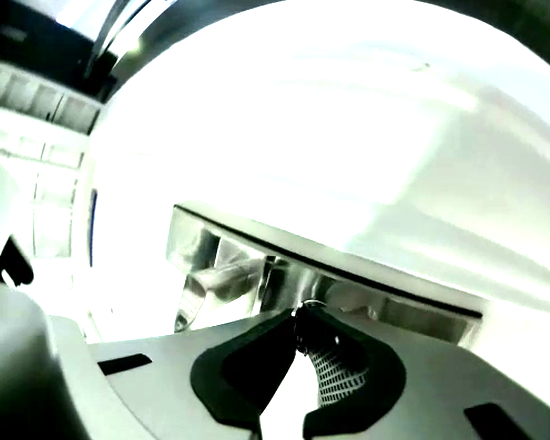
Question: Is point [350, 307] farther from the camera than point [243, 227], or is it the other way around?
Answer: point [243, 227]

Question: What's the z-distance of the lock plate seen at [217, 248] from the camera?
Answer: 6 in

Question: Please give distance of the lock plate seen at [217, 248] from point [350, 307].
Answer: 5 in

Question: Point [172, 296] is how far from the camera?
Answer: 8 in

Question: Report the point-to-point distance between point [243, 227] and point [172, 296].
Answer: 6 in

